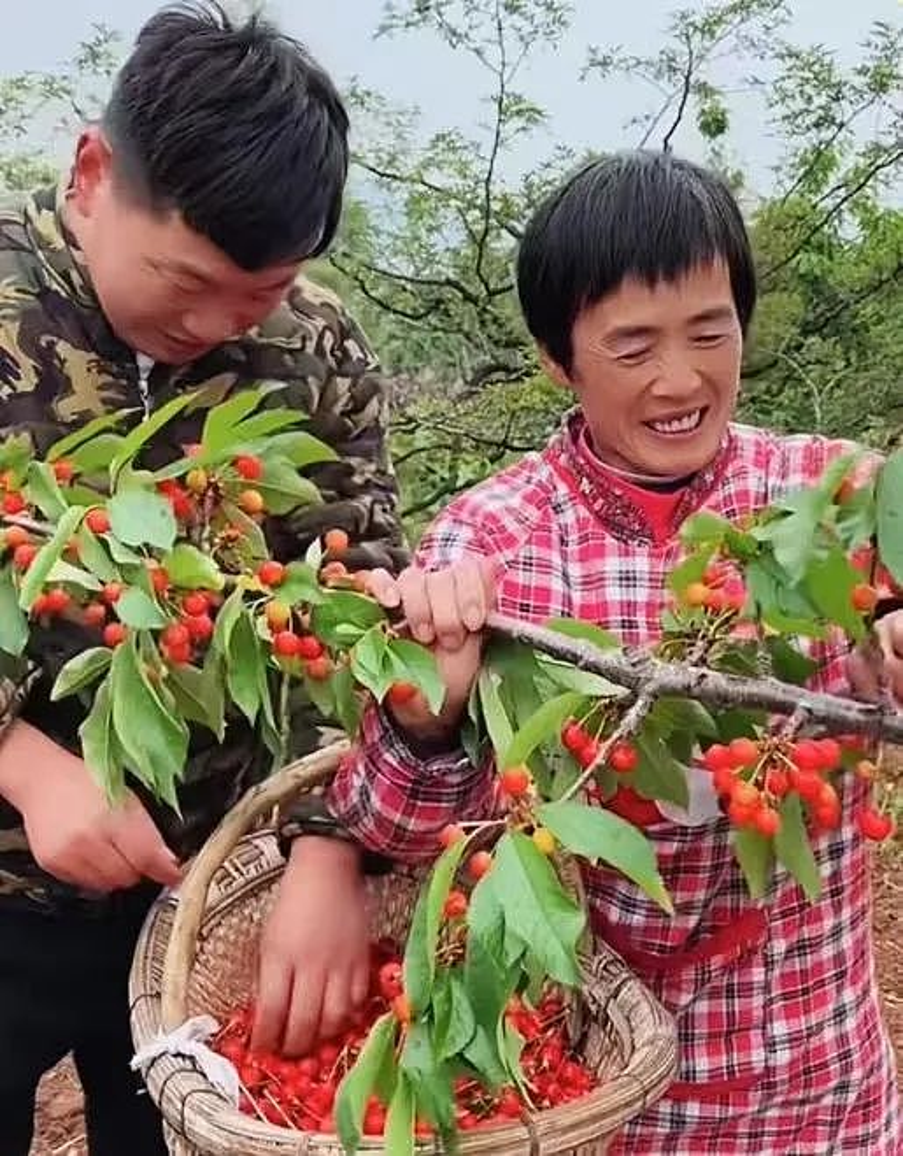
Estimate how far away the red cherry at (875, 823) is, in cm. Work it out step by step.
Opposite edges: (858, 824), (893, 824)
Physical size ≈ 2.1 cm
Apparent size = 893 - 858 = 35 px
Focal length ≈ 1680 px
Distance = focal length * physical size / apparent size = 1680 * 2.1 / 35 = 100.8 cm
